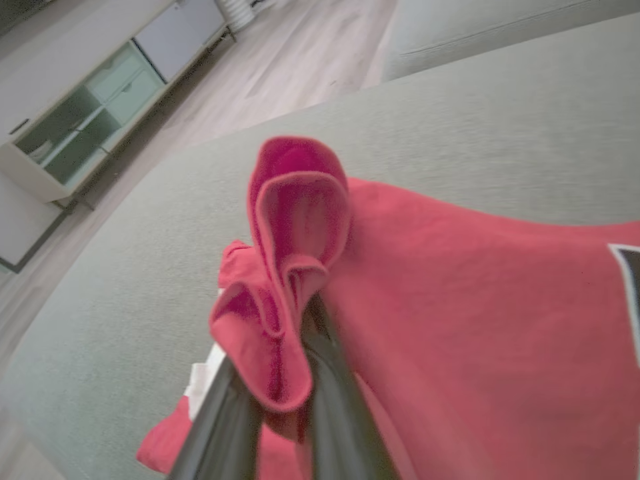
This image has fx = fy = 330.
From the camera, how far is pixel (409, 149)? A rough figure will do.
11 inches
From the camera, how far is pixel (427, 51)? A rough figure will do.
20 inches
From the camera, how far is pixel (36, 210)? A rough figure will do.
71 inches
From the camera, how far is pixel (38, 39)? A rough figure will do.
71 inches
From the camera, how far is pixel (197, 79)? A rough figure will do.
103 inches
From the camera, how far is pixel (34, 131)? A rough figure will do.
65 inches
